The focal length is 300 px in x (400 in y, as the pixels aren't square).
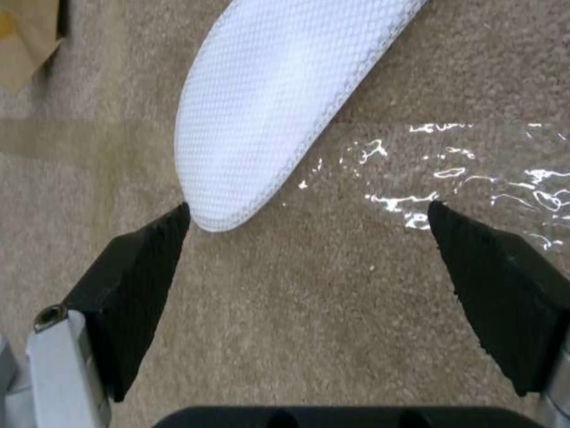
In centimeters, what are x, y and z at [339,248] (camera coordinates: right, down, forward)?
(3.3, 1.6, 17.9)

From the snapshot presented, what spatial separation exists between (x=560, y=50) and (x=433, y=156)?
0.059 m

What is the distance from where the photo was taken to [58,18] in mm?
358

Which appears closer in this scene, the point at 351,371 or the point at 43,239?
the point at 351,371

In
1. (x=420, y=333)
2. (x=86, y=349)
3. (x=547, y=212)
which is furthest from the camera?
(x=420, y=333)

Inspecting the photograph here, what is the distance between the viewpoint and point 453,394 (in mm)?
149

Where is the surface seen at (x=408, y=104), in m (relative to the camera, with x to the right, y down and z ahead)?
(0.067, -0.045, 0.160)

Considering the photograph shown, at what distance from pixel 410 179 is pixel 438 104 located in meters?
0.032

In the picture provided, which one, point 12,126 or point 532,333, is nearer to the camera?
point 532,333

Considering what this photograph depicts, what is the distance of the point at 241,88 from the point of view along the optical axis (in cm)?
20.9

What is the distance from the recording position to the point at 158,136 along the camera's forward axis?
10.40 inches

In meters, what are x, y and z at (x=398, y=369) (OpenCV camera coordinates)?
(0.063, 0.064, 0.162)

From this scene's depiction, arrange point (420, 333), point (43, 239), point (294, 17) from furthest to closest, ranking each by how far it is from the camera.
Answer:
point (43, 239) → point (294, 17) → point (420, 333)

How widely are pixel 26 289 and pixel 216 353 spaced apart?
0.349m

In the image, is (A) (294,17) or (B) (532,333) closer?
(B) (532,333)

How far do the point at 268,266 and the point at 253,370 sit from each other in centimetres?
5.8

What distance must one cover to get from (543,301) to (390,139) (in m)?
0.106

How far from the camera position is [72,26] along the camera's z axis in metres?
0.345

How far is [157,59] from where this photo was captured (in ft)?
0.871

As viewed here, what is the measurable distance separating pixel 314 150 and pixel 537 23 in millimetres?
115

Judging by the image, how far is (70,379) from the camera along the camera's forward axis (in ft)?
0.197

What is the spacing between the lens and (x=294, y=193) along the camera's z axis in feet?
0.639

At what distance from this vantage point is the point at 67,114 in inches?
13.83
